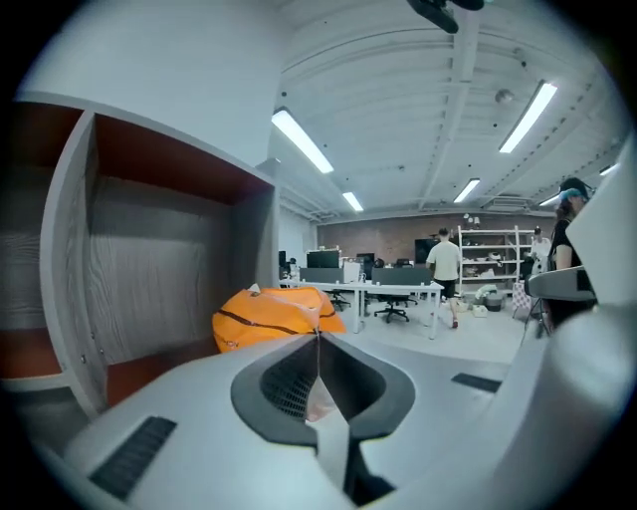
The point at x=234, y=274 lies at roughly 0.28m from the camera.
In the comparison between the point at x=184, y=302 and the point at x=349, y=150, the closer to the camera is the point at x=184, y=302.
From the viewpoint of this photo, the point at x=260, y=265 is 0.25m away.
